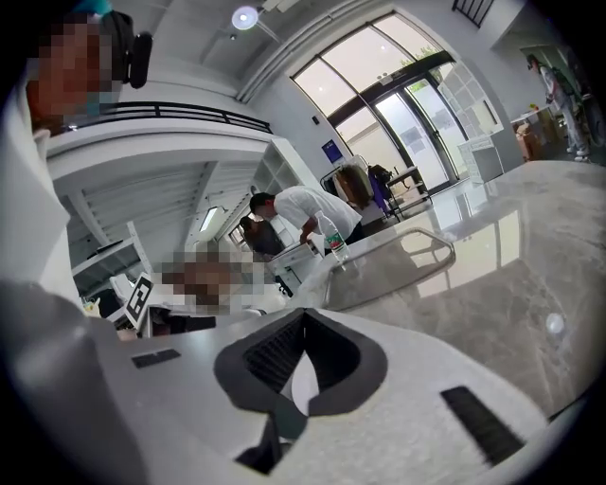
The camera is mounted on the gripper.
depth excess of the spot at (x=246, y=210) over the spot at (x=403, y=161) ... 206 cm
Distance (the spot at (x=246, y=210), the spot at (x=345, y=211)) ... 425 cm
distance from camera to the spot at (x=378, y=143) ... 263 cm
